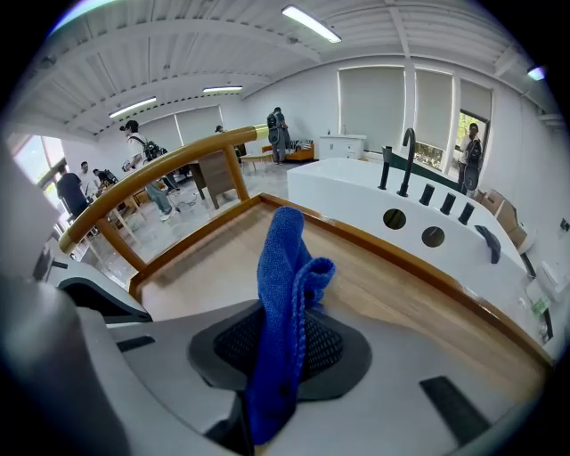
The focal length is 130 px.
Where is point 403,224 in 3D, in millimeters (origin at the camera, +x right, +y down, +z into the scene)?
(552, -50, 491)

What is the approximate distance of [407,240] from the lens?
1.654 feet

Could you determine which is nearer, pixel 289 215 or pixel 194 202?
pixel 289 215

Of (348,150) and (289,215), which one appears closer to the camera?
(289,215)

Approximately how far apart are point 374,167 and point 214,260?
115.4 cm

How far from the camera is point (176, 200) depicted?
2464 mm

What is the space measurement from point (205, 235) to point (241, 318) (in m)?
0.181

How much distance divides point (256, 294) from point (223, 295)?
0.036 meters

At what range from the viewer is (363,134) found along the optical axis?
2.409 m

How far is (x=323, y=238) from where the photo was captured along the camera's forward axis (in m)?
0.165

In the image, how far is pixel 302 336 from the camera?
2.92 inches

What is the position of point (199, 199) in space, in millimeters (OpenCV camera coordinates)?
(-1548, -666, 2232)

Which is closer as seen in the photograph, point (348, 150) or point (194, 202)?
point (194, 202)

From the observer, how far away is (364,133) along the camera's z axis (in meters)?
2.386

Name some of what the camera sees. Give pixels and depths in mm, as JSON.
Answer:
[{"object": "cloth", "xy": [282, 293], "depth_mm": 84}]

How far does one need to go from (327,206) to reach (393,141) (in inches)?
123.28

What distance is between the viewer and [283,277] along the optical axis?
0.090 meters

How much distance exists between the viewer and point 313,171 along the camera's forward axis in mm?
783
